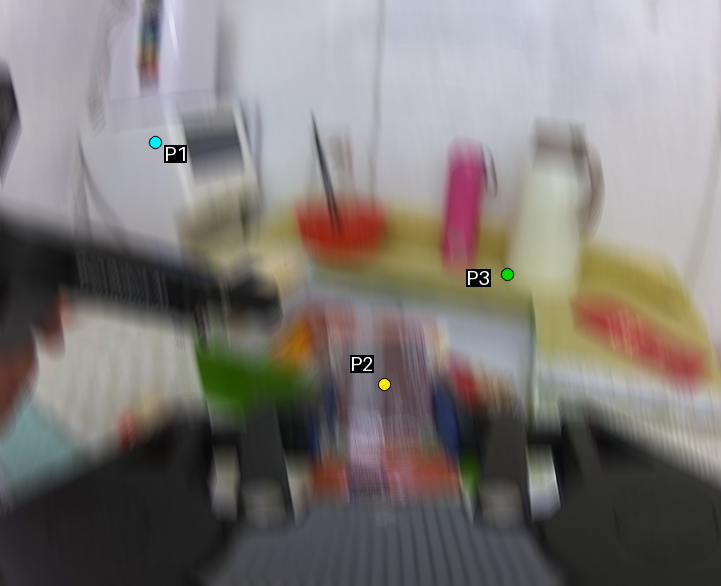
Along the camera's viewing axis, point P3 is 65.8 centimeters out.
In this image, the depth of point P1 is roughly 69.8 centimeters.
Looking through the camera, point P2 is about 14.4 centimeters away.
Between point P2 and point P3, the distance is 57.1 centimeters.
